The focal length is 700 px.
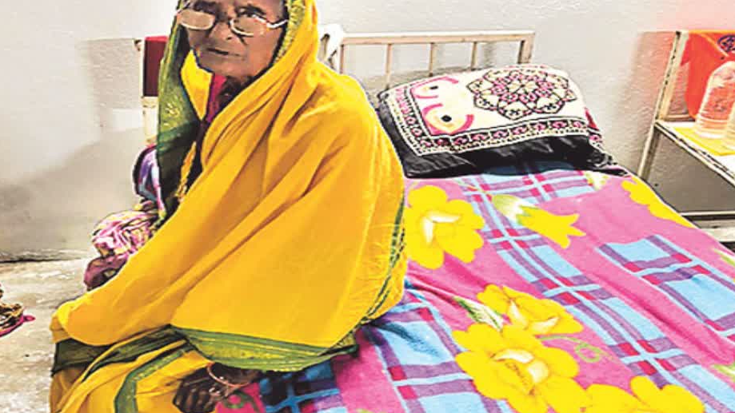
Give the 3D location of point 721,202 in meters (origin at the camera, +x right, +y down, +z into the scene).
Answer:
(1.39, -0.02, 2.72)

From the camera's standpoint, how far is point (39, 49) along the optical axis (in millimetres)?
2003

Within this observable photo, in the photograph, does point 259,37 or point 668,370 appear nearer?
point 259,37

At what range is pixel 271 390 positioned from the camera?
1219mm

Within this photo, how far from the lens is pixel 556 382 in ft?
4.20

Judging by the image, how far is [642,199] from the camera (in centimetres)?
189

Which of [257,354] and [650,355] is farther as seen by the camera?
[650,355]

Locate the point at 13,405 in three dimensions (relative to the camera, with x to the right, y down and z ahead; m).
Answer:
(-0.86, 0.48, 1.73)

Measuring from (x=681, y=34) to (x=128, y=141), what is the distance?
180 cm

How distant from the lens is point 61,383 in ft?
4.19

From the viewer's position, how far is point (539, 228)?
5.86ft

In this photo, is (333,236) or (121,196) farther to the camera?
(121,196)

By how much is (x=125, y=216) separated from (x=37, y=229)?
2.23 feet

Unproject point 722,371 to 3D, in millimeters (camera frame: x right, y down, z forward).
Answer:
(677, 316, 1318)

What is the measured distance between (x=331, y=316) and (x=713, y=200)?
2157 mm

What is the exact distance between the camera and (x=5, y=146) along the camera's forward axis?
6.95 feet

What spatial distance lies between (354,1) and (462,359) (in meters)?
1.22

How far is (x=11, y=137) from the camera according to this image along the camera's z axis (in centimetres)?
211

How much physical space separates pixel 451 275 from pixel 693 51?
1.32 metres

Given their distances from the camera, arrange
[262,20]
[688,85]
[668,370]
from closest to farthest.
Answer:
1. [262,20]
2. [668,370]
3. [688,85]

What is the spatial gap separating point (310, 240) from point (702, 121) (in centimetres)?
174

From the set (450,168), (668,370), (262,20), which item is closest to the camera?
(262,20)

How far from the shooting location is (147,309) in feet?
3.78
